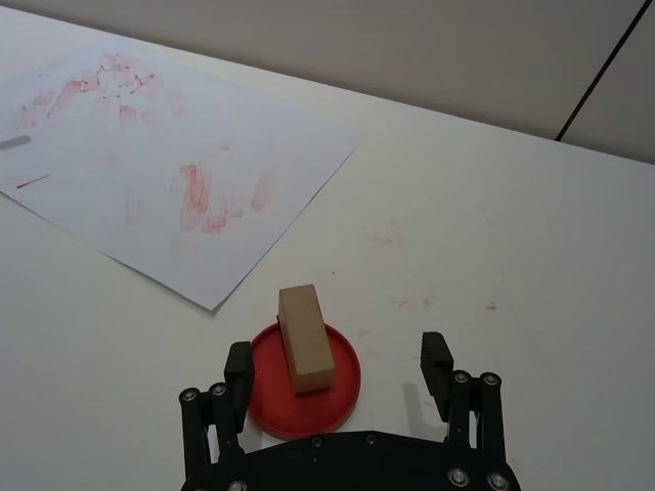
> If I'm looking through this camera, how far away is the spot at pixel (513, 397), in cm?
23cm
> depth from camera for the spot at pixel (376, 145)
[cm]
34cm
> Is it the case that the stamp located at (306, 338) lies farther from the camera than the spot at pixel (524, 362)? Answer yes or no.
no
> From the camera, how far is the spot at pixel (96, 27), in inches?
17in
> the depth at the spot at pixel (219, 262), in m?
0.26m
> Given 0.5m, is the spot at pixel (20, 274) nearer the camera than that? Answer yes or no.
yes
